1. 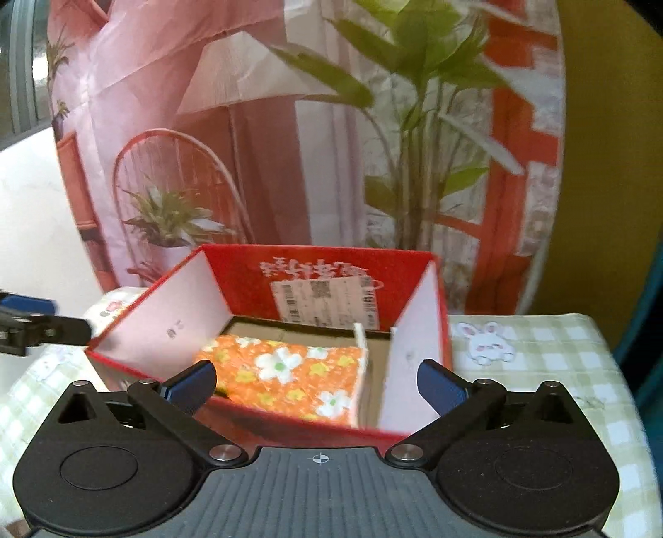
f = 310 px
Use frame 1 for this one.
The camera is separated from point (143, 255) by 0.698 m.
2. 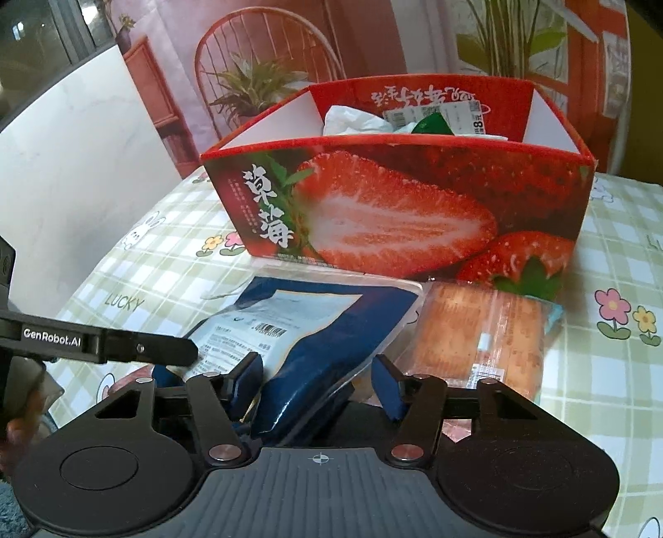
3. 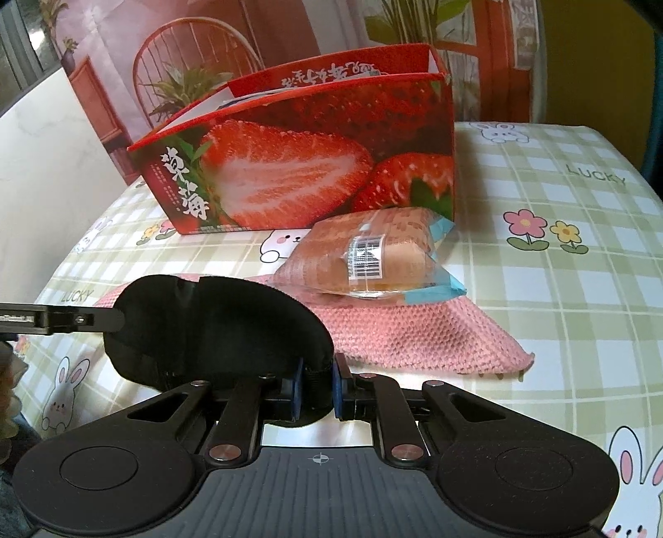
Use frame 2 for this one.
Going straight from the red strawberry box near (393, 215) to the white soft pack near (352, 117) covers 0.223 m.
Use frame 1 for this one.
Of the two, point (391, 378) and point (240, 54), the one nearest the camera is point (391, 378).
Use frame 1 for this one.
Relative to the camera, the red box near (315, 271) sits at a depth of 0.372 m.
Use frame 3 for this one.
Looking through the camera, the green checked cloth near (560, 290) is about 0.169 m away.
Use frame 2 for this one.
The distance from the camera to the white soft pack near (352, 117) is 0.356 m.
